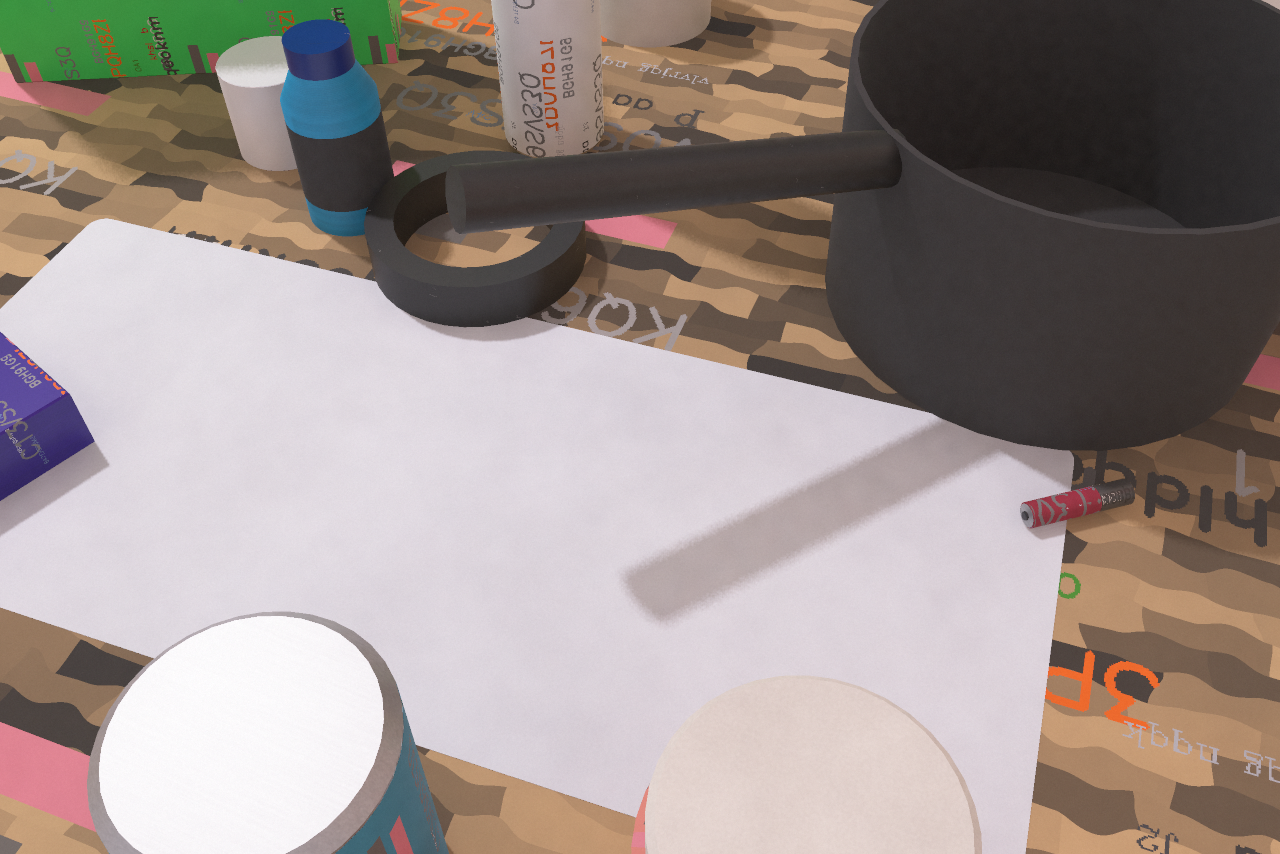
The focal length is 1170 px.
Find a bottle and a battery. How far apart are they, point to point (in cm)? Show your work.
Bottle: at (333, 126), depth ≈ 53.1 cm
Battery: at (1077, 503), depth ≈ 45.2 cm
Gap in the image plane ≈ 34.9 cm
Depth gap = 53.1 − 45.2 = 7.9 cm
Total distance = √(gap in the image plane² + depth gap²) = √(34.9² + 7.9²) = 35.8 cm
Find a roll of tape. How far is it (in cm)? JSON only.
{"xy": [463, 286], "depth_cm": 51.5}
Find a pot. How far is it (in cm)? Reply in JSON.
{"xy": [988, 264], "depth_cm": 42.8}
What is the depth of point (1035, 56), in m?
0.561
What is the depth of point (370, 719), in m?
0.281
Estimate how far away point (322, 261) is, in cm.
56.4
